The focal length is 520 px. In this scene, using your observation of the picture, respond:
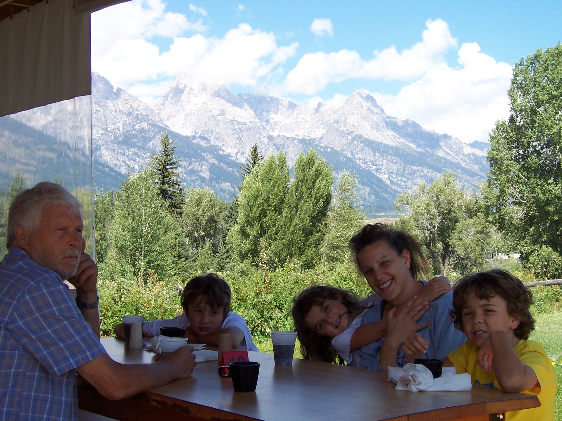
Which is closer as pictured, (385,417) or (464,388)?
(385,417)

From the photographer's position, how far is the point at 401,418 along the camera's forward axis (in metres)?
1.07

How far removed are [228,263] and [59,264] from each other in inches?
1483

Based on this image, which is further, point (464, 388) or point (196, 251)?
point (196, 251)

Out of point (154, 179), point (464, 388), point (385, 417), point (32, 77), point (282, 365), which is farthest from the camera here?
point (154, 179)

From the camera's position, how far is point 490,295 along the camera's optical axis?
1.53 metres

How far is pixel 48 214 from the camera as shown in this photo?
1.43 metres

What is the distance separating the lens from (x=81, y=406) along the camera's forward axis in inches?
66.5

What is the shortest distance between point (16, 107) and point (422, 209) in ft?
111

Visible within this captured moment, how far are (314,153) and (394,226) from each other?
24.7 m

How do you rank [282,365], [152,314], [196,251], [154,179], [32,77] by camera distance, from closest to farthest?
[282,365] < [32,77] < [152,314] < [154,179] < [196,251]

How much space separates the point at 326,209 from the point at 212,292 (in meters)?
26.6

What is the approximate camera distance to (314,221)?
2866cm

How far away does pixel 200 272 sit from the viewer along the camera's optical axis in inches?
671

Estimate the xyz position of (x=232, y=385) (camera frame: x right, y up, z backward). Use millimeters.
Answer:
(-135, -484, -1433)

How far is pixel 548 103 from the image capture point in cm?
2444

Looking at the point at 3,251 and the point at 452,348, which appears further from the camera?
the point at 3,251

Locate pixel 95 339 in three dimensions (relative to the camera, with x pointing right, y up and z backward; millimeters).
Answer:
(-457, -318, -1280)

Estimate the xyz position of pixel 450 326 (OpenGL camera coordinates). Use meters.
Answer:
(0.58, -0.40, -1.79)

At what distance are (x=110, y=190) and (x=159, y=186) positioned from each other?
10.1ft

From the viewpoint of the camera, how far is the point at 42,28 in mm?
3199

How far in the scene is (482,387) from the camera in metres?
1.37

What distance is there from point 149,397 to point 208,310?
3.46 ft
